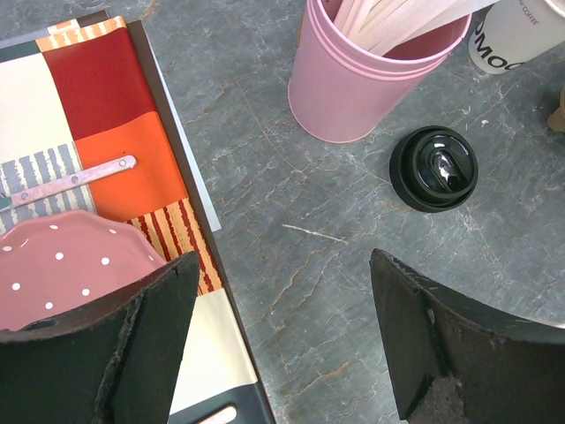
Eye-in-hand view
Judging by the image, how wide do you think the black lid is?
Just about 0.086 metres.

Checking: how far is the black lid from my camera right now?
Looks like 0.341 metres.

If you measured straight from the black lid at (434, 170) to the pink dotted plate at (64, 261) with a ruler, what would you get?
Roughly 0.362 metres.

